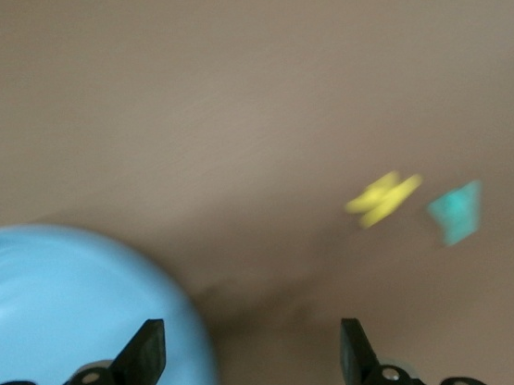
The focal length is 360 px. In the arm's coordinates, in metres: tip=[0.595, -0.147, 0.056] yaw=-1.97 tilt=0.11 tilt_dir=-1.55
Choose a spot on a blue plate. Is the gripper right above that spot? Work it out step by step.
Blue plate: pixel (60, 302)
Where the gripper would land: (249, 289)
Error right in the image ~ -0.112 m
Error up in the image ~ 0.001 m
Image right, in the arm's axes = (cos(yaw), sin(yaw)) = (cos(-1.97), sin(-1.97)) = (-0.389, -0.921)
Image up, in the arm's axes = (-sin(yaw), cos(yaw)) = (0.921, -0.389)
Move = error right * image right + error up * image up = -0.112 * (-0.389, -0.921) + 0.001 * (0.921, -0.389) = (0.044, 0.103) m
Target = tip + move = (0.595, -0.147) + (0.044, 0.103) = (0.639, -0.044) m
Distance to move = sqrt(0.044**2 + 0.103**2) = 0.112 m
Lined up (within 0.02 m)? 0.112 >= 0.02, so no
